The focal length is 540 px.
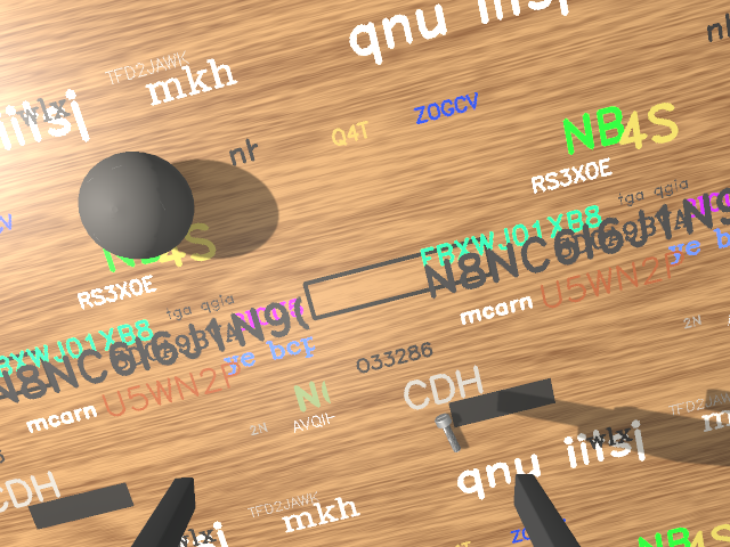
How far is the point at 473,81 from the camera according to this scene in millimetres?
239

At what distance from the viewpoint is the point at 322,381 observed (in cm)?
26.3

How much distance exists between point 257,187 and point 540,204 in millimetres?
131

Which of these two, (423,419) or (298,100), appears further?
(423,419)

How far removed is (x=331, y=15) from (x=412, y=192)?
0.084 meters

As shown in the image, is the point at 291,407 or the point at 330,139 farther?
the point at 291,407

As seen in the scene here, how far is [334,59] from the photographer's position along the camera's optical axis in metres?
0.236

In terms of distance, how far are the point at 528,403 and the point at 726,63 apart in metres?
0.180

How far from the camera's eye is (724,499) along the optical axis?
0.279 m

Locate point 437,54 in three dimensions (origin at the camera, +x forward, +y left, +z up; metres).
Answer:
(0.236, -0.032, 0.097)

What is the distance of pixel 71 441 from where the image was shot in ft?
0.872

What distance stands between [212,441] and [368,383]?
3.29 inches

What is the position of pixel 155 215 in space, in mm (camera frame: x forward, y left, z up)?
(207, 81, 22)

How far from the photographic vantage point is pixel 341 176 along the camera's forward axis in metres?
0.245

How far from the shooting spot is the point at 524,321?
0.259 metres

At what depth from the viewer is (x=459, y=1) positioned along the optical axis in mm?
233

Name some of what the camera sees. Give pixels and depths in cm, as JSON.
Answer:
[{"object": "ball", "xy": [136, 205], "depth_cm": 20.3}, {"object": "bolt", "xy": [444, 424], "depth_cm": 26.0}]
